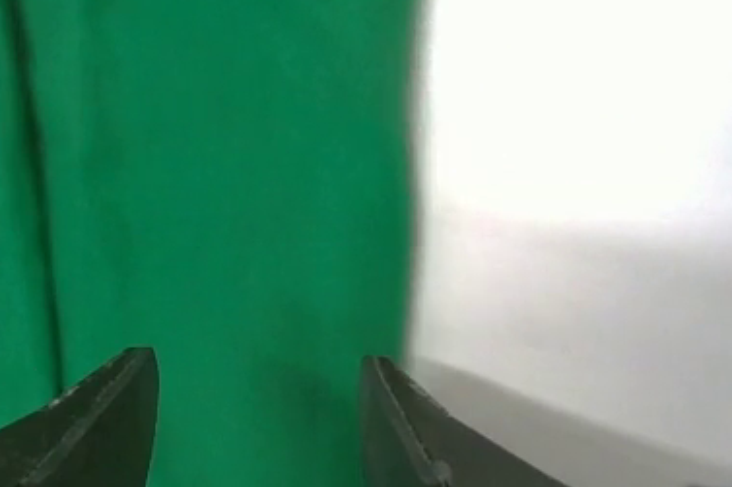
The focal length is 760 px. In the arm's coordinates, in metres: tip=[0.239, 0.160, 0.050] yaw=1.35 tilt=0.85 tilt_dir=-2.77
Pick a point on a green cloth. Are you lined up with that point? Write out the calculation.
Green cloth: pixel (105, 43)
Where the gripper would land if it went straight down: (341, 333)
Error right in the image: about -0.068 m
Error up in the image: about 0.069 m
Image right, in the arm's axes = (cos(yaw), sin(yaw)) = (cos(1.35), sin(1.35)) = (0.219, 0.976)
Image up, in the arm's axes = (-sin(yaw), cos(yaw)) = (-0.976, 0.219)
Move = error right * image right + error up * image up = -0.068 * (0.219, 0.976) + 0.069 * (-0.976, 0.219) = (-0.082, -0.051) m
New position = tip + move = (0.239, 0.160) + (-0.082, -0.051) = (0.157, 0.109) m
Length of the move = sqrt((-0.082)^2 + (-0.051)^2) = 0.097 m
Lined up (within 0.02 m)? 0.097 >= 0.02, so no
